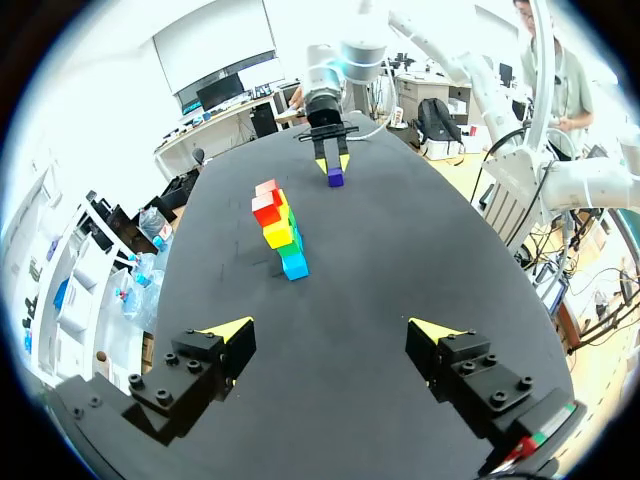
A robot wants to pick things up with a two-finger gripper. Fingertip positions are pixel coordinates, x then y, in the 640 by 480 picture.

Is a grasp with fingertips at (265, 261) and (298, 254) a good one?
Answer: No

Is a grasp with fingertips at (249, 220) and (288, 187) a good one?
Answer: Yes

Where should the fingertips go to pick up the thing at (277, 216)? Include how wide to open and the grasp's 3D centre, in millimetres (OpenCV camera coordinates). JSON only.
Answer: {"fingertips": [[253, 224], [289, 212]], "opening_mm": 54, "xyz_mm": [-80, -36, 282]}

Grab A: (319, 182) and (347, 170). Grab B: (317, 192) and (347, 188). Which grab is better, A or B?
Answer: A

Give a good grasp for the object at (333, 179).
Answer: [[322, 178], [342, 169]]

